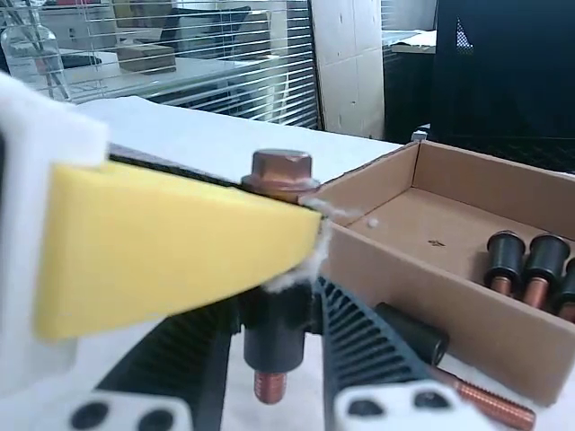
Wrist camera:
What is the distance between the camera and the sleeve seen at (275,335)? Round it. Around 12 centimeters.
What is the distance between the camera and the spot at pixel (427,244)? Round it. Around 30 centimeters.
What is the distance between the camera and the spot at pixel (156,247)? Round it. Around 7 centimeters.
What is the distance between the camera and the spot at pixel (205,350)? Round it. Around 9 centimeters.
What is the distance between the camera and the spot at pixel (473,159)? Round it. Around 33 centimeters.
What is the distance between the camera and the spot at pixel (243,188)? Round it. Around 11 centimeters.
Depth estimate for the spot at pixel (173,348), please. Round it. Maybe 9 centimeters.
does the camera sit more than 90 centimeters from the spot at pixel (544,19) No.
